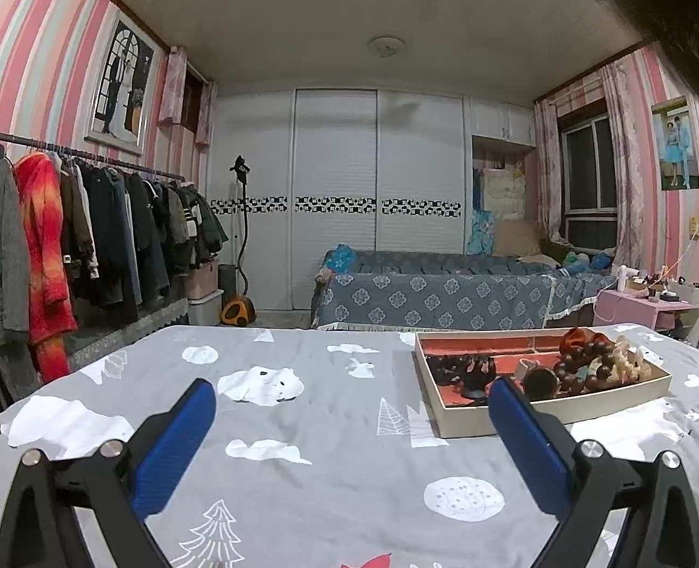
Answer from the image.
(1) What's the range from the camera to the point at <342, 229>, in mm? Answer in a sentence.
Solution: Along the camera's viewing axis, the point at <342, 229> is 3583mm out.
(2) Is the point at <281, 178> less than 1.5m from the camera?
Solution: No.
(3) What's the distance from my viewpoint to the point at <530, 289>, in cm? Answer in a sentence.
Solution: From the viewpoint of this photo, the point at <530, 289> is 163.9cm away.
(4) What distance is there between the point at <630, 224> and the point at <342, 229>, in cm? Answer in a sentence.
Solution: distance from the point at <630, 224> to the point at <342, 229> is roughly 284.9cm
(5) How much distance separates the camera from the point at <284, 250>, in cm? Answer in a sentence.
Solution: The camera is separated from the point at <284, 250> by 359.3cm.
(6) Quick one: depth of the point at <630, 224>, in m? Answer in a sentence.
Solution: In camera coordinates, the point at <630, 224> has a depth of 1.872m.
